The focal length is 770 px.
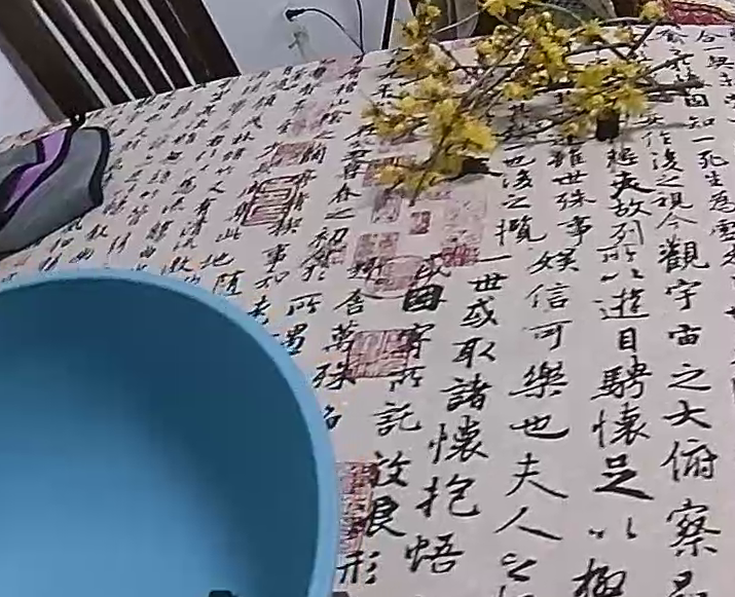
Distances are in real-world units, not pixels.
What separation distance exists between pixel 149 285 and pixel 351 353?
256mm

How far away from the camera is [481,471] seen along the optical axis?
1.106 feet

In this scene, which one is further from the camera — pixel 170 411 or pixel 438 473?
pixel 438 473

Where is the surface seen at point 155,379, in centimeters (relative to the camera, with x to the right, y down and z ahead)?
(-4.9, 1.8, 17.2)

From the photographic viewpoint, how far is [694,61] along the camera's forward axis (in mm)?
554

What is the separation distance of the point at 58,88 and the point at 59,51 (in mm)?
51

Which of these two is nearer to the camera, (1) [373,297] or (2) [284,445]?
(2) [284,445]

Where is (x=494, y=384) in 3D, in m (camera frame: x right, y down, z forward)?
(0.063, 0.041, 0.371)

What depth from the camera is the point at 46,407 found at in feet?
0.592

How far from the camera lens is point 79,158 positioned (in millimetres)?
689

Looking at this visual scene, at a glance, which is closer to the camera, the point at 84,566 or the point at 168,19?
the point at 84,566

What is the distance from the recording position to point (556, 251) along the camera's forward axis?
43.2cm

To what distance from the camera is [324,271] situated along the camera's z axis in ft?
1.546

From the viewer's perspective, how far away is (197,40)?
1.192 meters

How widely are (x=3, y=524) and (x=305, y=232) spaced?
0.352 metres

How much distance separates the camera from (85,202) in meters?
0.623

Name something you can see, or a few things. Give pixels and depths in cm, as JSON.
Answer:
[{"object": "bowl", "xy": [29, 470], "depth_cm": 18.0}]

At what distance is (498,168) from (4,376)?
390 millimetres
